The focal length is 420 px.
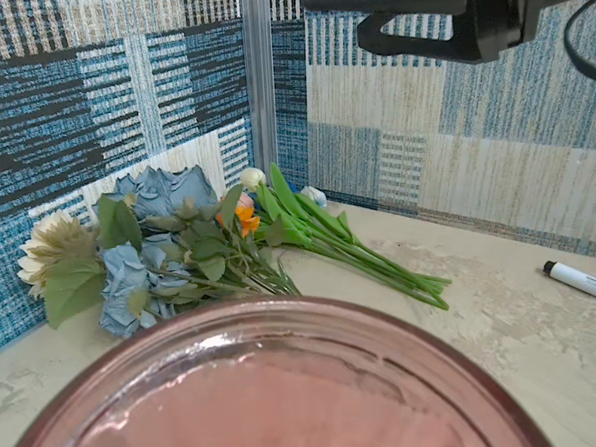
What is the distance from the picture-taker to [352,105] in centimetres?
68.1

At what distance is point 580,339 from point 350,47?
458 millimetres

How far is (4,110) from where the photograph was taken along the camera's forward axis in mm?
415

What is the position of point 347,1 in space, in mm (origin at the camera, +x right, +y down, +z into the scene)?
(23, -99, 214)

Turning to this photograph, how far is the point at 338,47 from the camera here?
0.658 m

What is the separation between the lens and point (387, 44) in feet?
1.000

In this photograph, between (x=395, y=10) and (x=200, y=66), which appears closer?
(x=395, y=10)

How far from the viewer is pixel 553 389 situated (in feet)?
1.170

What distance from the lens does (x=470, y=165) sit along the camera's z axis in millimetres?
618

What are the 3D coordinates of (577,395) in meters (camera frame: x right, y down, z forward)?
(0.224, 0.132, 0.351)

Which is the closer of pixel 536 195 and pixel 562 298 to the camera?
pixel 562 298

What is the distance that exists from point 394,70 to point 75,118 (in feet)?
1.403

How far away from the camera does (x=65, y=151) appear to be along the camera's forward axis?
18.75 inches

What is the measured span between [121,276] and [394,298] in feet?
0.933

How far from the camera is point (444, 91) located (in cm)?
60.1

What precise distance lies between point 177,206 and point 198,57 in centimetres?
30.8

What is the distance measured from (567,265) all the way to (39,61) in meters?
0.626

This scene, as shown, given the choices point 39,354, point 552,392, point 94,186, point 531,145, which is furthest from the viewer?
point 531,145

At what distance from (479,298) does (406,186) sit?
254 millimetres

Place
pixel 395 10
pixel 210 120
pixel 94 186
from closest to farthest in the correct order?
pixel 395 10 → pixel 94 186 → pixel 210 120

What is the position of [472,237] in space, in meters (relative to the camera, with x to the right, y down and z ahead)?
(0.226, 0.020, 0.575)

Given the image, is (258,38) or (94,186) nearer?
(94,186)

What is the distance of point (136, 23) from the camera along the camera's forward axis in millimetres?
539
